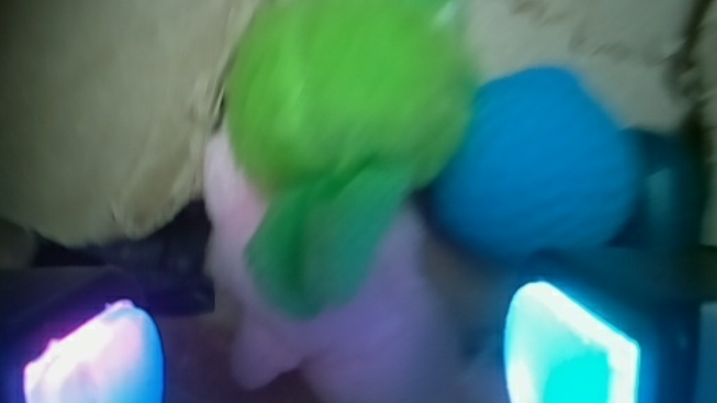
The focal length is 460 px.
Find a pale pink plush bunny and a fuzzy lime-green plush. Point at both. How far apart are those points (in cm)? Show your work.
Pale pink plush bunny: at (356, 343), depth ≈ 8.5 cm
Fuzzy lime-green plush: at (350, 95), depth ≈ 6.6 cm
Difference across the image ≈ 4.5 cm
Depth difference = 8.5 - 6.6 = 1.9 cm
Total distance = sqrt(difference across the image^2 + depth difference^2) = sqrt(4.5^2 + 1.9^2) = 4.9 cm
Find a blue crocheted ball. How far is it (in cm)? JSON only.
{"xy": [539, 163], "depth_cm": 8.2}
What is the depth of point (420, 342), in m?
0.09
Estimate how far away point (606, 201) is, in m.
0.08
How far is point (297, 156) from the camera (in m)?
0.07
